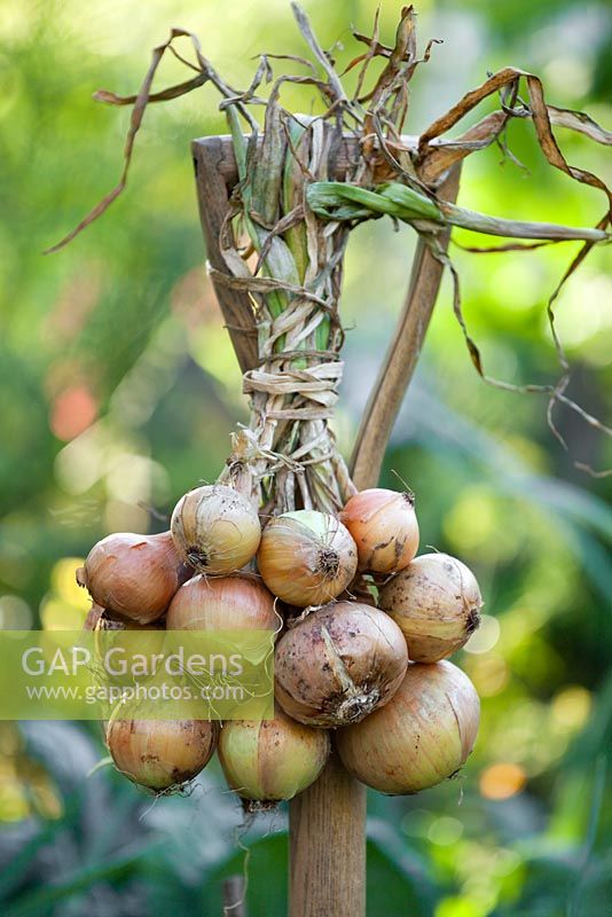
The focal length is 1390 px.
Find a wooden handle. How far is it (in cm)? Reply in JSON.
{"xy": [401, 357], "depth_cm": 74.9}
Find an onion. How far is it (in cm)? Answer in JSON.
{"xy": [415, 731], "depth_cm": 65.6}
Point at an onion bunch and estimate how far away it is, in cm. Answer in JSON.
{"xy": [314, 647], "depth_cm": 63.6}
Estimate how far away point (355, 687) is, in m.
0.64
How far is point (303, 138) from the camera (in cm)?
70.2
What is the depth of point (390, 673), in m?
0.64
